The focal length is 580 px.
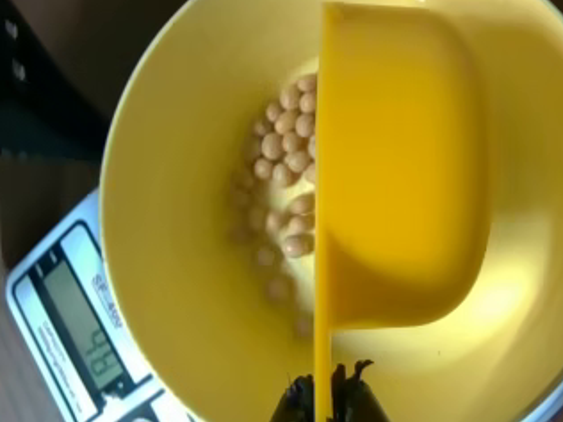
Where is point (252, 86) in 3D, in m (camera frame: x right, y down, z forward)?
(-0.008, -0.036, 0.170)

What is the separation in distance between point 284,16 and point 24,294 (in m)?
0.169

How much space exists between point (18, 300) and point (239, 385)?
0.447ft

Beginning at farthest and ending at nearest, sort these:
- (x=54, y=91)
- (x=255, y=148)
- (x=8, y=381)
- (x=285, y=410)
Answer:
1. (x=8, y=381)
2. (x=54, y=91)
3. (x=255, y=148)
4. (x=285, y=410)

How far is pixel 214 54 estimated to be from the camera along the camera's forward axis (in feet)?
0.514

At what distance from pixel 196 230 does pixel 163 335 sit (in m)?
0.034

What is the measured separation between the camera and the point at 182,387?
15.0 centimetres

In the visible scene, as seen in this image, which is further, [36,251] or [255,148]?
[36,251]

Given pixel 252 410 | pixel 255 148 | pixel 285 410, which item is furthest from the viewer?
pixel 255 148

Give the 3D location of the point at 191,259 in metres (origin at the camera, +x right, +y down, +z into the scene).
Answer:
(-0.026, 0.014, 0.172)

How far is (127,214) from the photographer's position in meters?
0.156

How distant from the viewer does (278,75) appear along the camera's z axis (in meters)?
0.171

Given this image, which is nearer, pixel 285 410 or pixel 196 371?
pixel 285 410

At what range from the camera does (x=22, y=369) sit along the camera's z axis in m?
0.268

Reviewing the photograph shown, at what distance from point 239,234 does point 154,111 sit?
0.156 ft

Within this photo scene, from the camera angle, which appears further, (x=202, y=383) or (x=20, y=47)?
(x=20, y=47)

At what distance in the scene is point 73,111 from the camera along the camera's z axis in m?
0.209

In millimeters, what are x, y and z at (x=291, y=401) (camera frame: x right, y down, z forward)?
(2, 28, 85)

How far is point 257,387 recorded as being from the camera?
0.524 feet

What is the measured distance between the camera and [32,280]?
0.246m

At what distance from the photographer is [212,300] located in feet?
0.566

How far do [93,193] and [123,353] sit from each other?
0.063m

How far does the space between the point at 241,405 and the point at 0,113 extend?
4.07 inches
